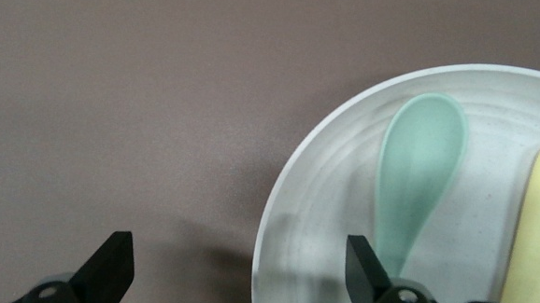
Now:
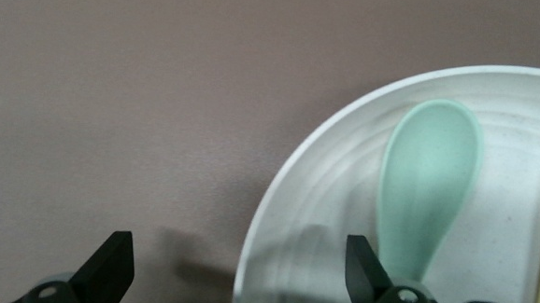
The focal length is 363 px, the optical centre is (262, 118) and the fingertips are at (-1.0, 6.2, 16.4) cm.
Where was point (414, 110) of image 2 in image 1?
[409, 102]
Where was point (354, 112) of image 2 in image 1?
[357, 104]
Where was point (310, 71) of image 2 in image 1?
[318, 64]
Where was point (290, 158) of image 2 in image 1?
[300, 144]
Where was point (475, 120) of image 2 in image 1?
[462, 111]
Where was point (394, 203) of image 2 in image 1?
[390, 183]
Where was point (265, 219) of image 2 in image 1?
[279, 197]
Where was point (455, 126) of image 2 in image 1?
[445, 116]
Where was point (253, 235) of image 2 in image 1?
[268, 209]
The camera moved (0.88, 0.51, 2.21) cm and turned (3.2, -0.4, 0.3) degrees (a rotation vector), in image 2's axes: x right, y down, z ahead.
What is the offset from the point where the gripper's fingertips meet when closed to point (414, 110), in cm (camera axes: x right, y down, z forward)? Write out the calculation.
Match in image 1: (409, 102)
Lens distortion: small, but the point shifts too little to triangulate reliably
Estimated depth ~ 16.2 cm
Right of the camera = (x - centre x) * depth / focal length = (414 - 262) * 16.2 / 363 = 6.8 cm
Down from the camera = (y - centre y) * depth / focal length = (110 - 118) * 16.2 / 363 = -0.4 cm
From the fingertips = (right, down, depth) - fingertips = (6.8, -0.4, 16.2) - (-1.0, 6.2, 16.4) = (7.8, -6.6, -0.2) cm
Would the fingertips close on that exact spot? no
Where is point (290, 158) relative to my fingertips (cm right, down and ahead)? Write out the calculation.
Match in image 1: (300, 144)
Lens distortion: small
Corrected for the turn = (300, 144) rotated by (-3.2, 0.4, -0.3) degrees = (303, 164)
Parallax in x = 303 - 290 = 13 px
Pixels from centre = 303 - 262 = 41 px
Depth = (focal length * move right - pixels from centre * move ahead) / parallax = (363 * 0.88 - 41 * 2.21) / 13 = (319.44 - 90.61) / 13 = 228.83 / 13 = 17.6 cm
Right of the camera = (x - centre x) * depth / focal length = (290 - 262) * 17.6 / 363 = 1.4 cm
Down from the camera = (y - centre y) * depth / focal length = (158 - 118) * 17.6 / 363 = 1.9 cm
From the fingertips = (right, down, depth) - fingertips = (1.4, 1.9, 17.6) - (-1.0, 6.2, 16.4) = (2.4, -4.3, 1.2) cm
Would the fingertips close on that exact spot? no
